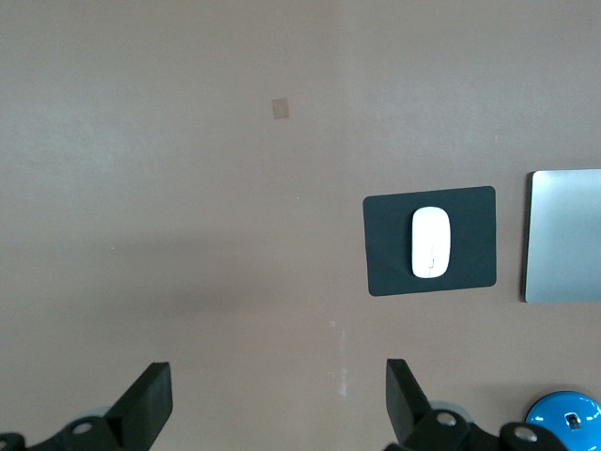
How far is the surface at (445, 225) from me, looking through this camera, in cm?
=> 56
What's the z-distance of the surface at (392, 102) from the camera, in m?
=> 0.54
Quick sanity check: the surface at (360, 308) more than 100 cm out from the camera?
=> No.
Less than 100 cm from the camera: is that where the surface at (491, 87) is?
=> Yes.
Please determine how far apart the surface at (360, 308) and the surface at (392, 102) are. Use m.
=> 0.32
